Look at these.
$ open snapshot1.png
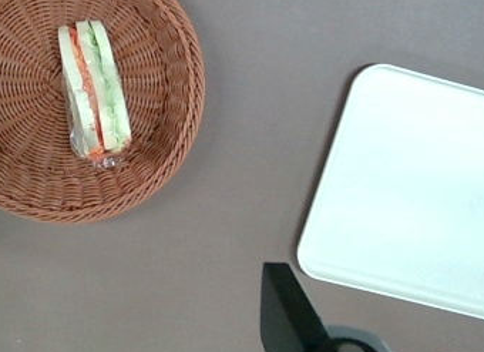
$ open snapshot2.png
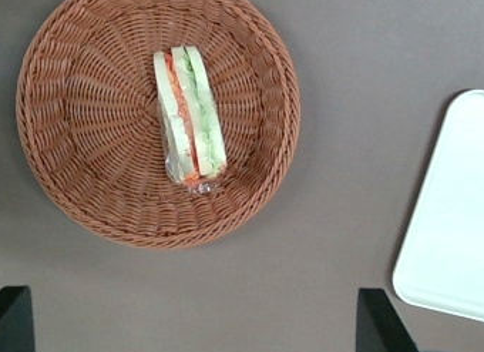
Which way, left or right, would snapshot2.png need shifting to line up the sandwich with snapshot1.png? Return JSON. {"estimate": "left"}
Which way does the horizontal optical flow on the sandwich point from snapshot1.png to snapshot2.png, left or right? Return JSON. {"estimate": "right"}
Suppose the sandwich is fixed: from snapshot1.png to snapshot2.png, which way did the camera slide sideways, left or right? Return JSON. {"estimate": "left"}
